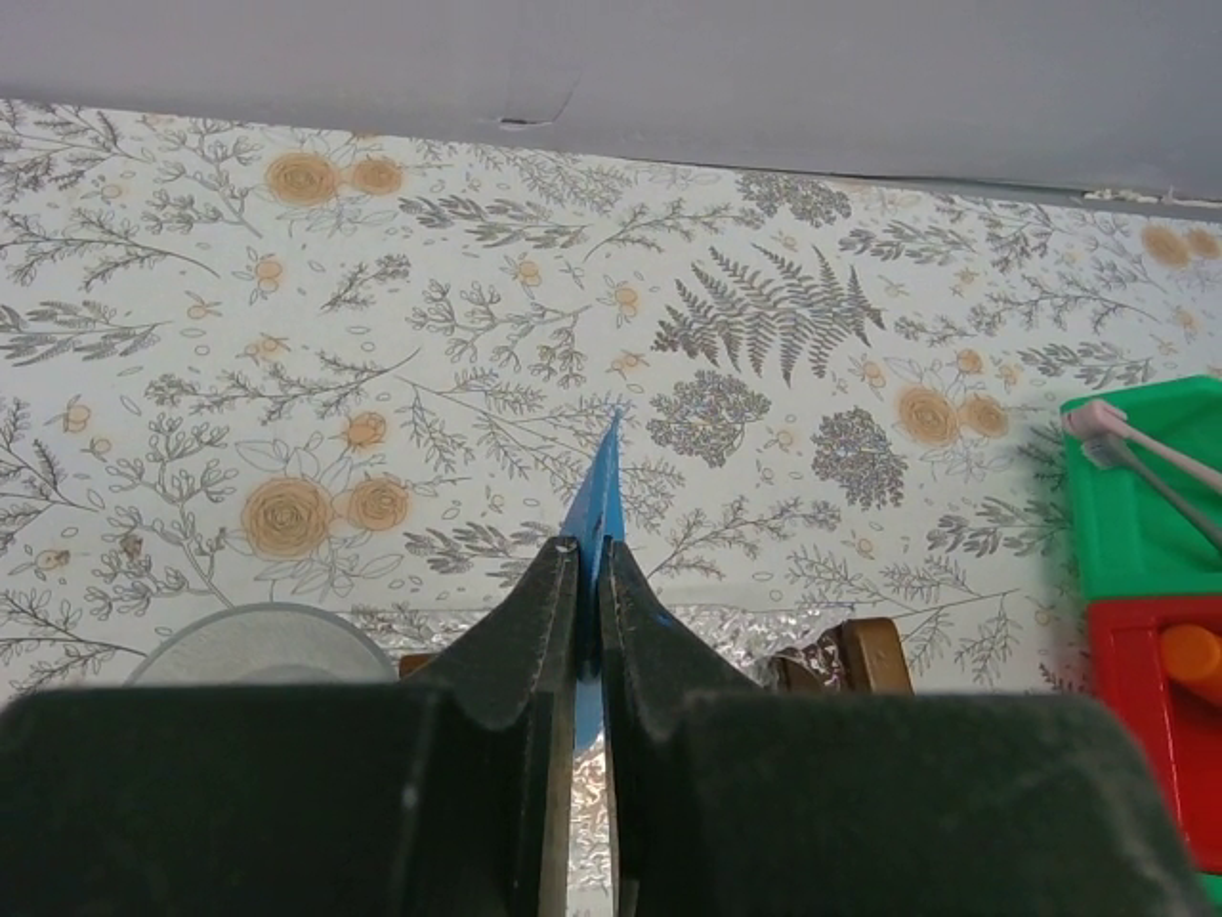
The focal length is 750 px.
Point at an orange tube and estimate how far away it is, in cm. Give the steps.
Pixel: (1190, 648)
Edge pixels: (1190, 625), (1190, 690)
Span in pixels = 690 − 625 = 65 px
Actual span ≈ 3.0 cm
Distance from the camera = focal length × actual span ÷ span in pixels = 750 × 3.0 ÷ 65 = 34.6 cm
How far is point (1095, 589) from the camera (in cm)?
38.3
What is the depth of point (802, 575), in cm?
38.6
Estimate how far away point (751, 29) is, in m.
0.432
